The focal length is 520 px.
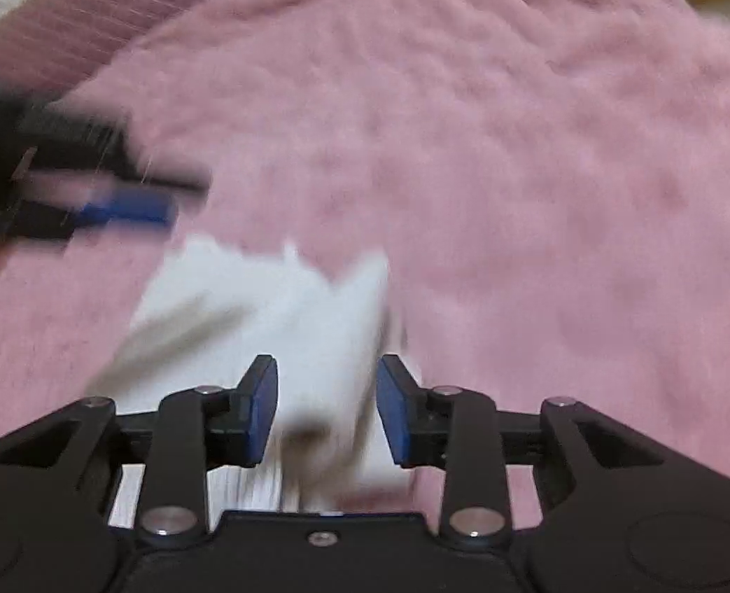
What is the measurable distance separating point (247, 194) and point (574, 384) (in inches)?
16.48

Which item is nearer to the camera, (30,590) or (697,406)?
(30,590)

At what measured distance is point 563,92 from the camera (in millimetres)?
463

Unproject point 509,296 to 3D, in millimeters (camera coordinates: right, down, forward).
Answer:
(82, 1, 289)

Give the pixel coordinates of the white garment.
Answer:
(265, 301)

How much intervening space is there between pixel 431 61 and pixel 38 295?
2.018ft

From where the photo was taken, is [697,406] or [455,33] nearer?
[697,406]

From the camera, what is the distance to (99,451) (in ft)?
0.246

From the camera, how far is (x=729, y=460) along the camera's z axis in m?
0.165

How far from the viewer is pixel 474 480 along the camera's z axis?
0.231 ft

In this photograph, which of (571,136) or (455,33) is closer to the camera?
(571,136)

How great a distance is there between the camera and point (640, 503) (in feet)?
0.197

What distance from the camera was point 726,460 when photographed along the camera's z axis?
0.544ft

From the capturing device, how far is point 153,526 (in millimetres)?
57

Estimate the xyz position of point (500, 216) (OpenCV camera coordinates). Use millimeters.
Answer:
(94, -54, 349)

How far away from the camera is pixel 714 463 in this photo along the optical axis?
0.168 m

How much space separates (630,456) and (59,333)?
0.492m

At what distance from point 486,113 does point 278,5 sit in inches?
31.29
